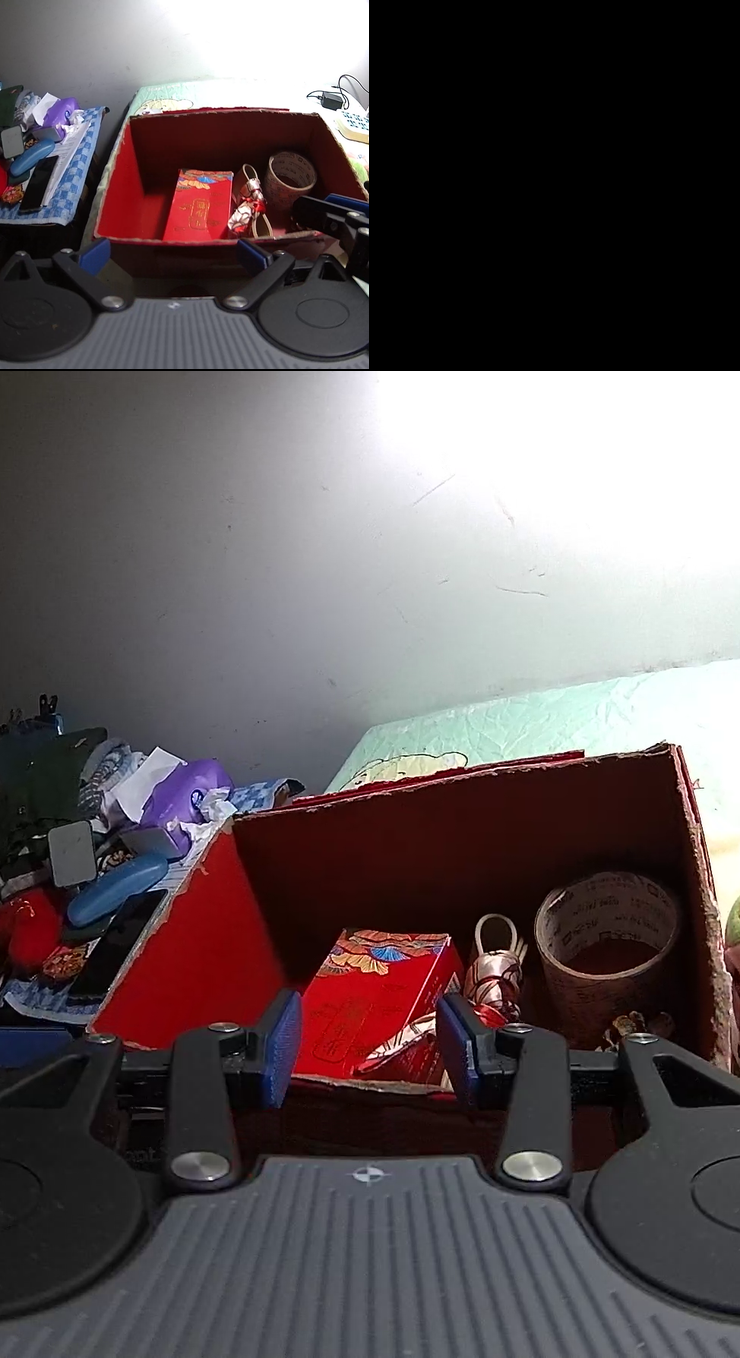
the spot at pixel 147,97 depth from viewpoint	23 inches
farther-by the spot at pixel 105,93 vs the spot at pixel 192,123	14 inches
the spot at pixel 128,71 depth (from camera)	23 inches
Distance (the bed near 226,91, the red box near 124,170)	17 inches
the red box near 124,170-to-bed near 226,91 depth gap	12 inches
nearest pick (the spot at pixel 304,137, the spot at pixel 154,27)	the spot at pixel 304,137
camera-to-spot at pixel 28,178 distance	17 inches
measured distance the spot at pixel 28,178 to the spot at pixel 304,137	24 inches
